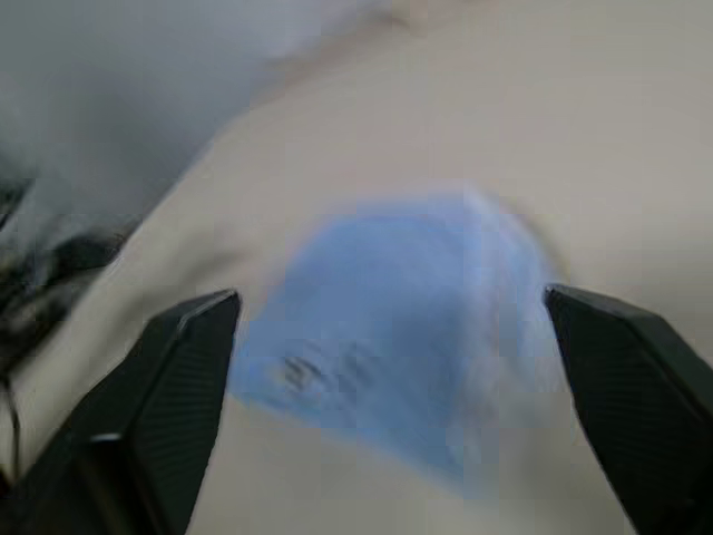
Between pixel 21,463 and pixel 138,383, what's closest to the camera? -> Pixel 138,383 is closer.
Between pixel 223,47 and pixel 178,315, what's closest to the camera? -> Pixel 178,315 is closer.
Between pixel 578,323 and pixel 679,426, what's closest to the camera? -> Pixel 679,426 is closer.
Need depth of pixel 623,443 from the camera. -> The depth is 73 millimeters.
How far is pixel 223,47 to pixel 623,443? -> I get 989 millimeters.
Q: distance between pixel 679,426 and pixel 178,315? -> approx 78 millimeters
